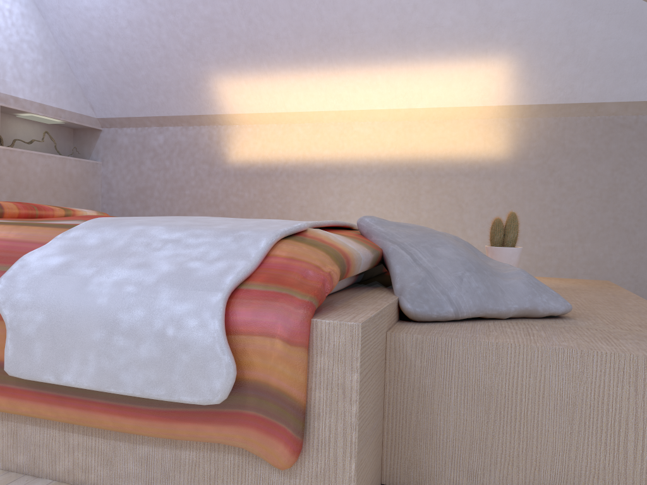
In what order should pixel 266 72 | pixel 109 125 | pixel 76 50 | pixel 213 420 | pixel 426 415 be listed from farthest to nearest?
1. pixel 109 125
2. pixel 76 50
3. pixel 266 72
4. pixel 426 415
5. pixel 213 420

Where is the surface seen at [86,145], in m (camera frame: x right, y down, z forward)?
(-2.02, -0.83, 4.78)

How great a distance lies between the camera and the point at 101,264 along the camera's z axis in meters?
1.04

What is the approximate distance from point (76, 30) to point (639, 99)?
385 centimetres

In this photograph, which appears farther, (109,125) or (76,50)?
(109,125)

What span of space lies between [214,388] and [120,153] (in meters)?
4.19

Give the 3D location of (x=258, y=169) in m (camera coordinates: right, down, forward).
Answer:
(-0.50, -0.56, 4.30)

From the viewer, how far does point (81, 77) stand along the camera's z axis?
4.38 m

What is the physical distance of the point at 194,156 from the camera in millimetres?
4468

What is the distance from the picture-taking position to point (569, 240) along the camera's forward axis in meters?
3.65

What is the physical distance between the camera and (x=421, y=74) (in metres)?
3.67

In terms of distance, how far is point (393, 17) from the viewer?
3.44 metres

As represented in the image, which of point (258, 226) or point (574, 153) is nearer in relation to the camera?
point (258, 226)

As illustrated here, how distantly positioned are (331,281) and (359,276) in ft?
1.36

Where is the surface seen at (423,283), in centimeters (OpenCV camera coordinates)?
(22, 9, 125)

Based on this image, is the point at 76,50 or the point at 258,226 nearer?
the point at 258,226

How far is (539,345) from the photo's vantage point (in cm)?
102

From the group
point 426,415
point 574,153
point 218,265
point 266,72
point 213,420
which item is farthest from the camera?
point 266,72

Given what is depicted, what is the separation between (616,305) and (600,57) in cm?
230

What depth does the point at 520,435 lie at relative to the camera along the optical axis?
1.03 meters

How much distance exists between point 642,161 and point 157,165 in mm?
3521

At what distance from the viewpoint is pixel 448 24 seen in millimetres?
3398

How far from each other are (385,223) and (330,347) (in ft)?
2.32
